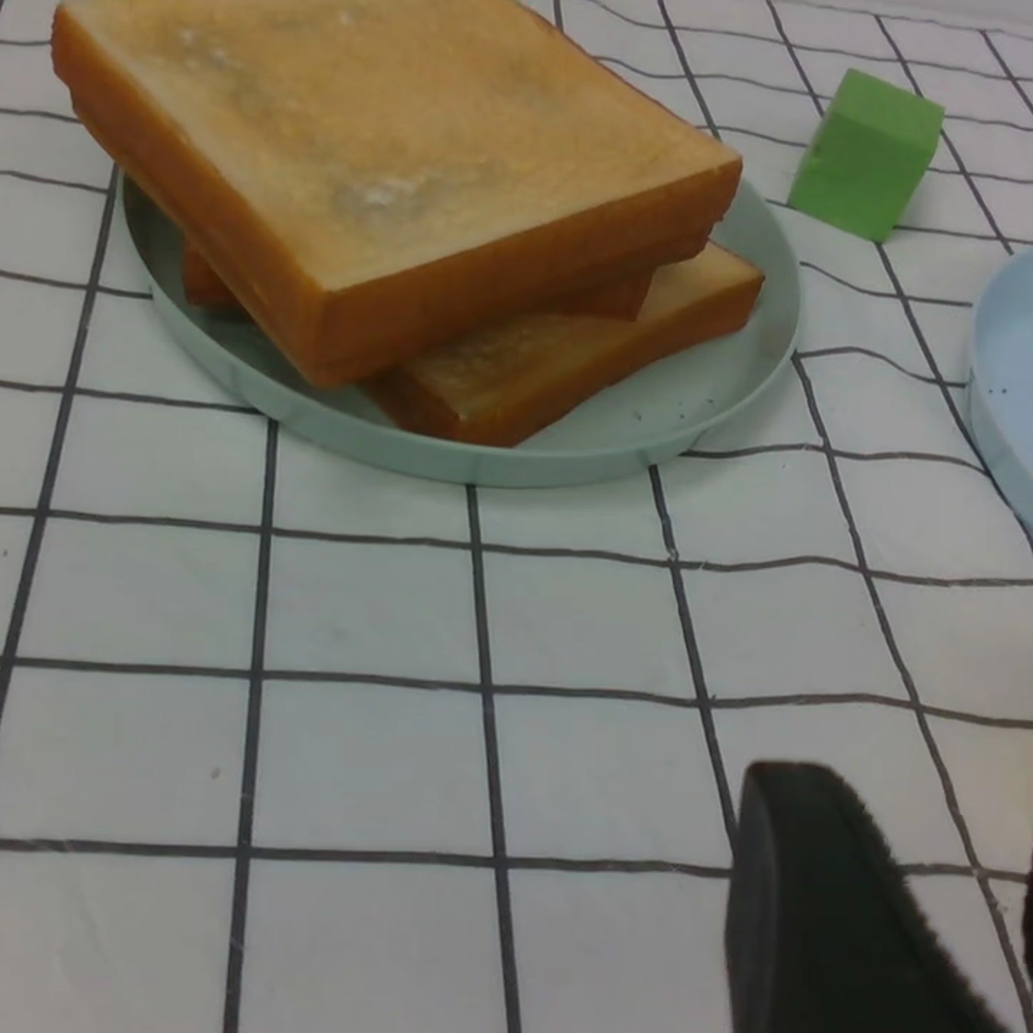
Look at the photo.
- required jaw opening for the green block at (865, 162): 3.5 cm.
- depth to the green block at (865, 162): 39.9 cm.
- the pale green plate at (642, 421) depth from viewpoint: 32.6 cm.
